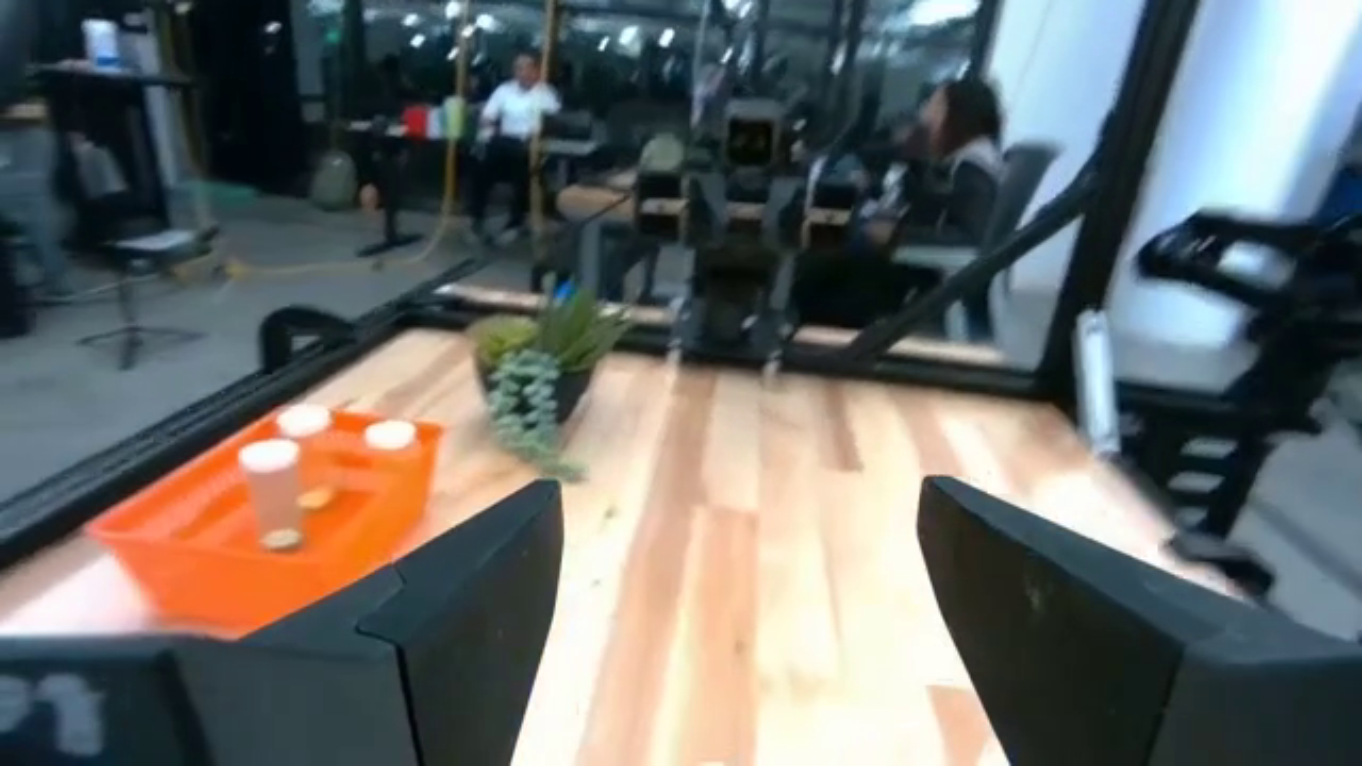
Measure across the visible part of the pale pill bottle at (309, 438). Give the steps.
Physical size ≈ 6.8 cm
Edges: (299, 404), (328, 502)
Size in pixels = sqrt((328 - 299)^2 + (502 - 404)^2) = 102 px
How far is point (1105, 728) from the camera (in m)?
0.066
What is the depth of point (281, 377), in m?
0.595
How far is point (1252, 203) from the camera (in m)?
2.911
